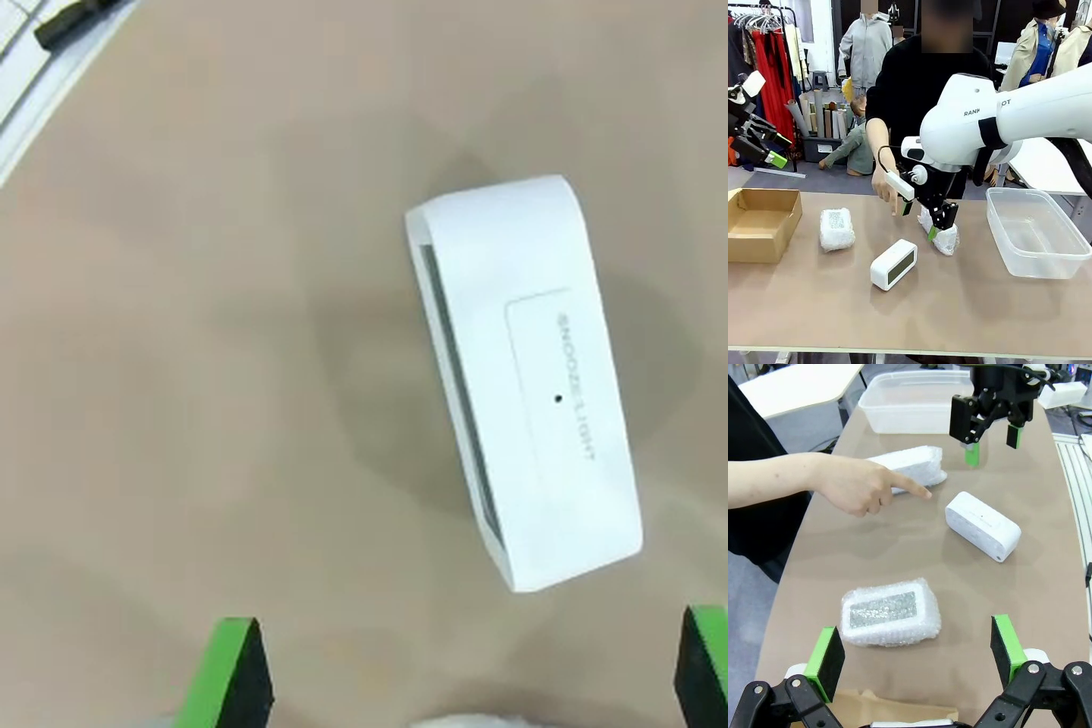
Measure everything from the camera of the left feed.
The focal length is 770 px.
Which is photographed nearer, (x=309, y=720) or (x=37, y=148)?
(x=37, y=148)

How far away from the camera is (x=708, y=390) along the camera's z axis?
30.8 centimetres

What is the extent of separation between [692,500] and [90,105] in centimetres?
30.3

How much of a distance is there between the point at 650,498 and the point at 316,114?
0.211m

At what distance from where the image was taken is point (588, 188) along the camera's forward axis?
11.61 inches

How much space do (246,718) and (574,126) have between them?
0.248 meters

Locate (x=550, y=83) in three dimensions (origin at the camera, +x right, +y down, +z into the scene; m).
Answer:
(0.071, -0.112, 0.288)

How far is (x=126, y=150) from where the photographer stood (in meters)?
0.290

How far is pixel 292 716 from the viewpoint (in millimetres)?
326

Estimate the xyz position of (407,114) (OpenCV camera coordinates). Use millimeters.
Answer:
(15, -97, 290)

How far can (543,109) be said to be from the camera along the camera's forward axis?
290 mm

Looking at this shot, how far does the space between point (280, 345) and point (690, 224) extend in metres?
0.174

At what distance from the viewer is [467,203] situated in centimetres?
23.2

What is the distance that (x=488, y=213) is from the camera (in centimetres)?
22.9

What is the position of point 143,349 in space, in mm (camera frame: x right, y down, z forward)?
(-88, -6, 301)

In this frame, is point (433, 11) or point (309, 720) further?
point (309, 720)

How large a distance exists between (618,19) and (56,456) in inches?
11.46

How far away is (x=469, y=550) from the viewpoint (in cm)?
31.6

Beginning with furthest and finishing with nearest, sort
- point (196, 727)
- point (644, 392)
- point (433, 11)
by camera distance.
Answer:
1. point (644, 392)
2. point (433, 11)
3. point (196, 727)

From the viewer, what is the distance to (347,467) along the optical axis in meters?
0.309

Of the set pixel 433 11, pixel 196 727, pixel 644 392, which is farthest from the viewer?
pixel 644 392

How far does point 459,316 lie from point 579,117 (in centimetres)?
11.8
